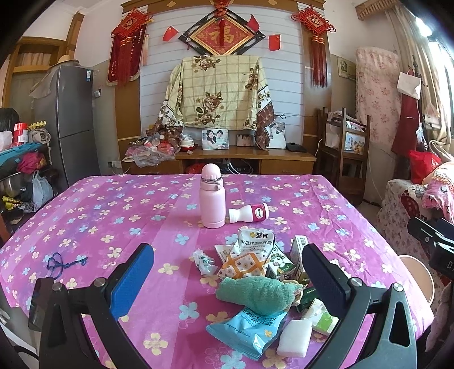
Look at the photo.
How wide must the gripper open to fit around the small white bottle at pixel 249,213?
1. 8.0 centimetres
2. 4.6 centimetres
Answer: 2
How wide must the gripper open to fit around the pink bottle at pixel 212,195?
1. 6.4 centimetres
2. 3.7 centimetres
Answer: 1
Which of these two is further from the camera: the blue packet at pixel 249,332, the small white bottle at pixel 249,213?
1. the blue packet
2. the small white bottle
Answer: 2
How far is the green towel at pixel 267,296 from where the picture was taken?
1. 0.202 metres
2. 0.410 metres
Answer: 1
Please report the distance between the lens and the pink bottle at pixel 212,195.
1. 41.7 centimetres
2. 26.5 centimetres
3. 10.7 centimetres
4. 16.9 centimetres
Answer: 1
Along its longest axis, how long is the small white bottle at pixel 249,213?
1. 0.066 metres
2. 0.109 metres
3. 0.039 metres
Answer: 2
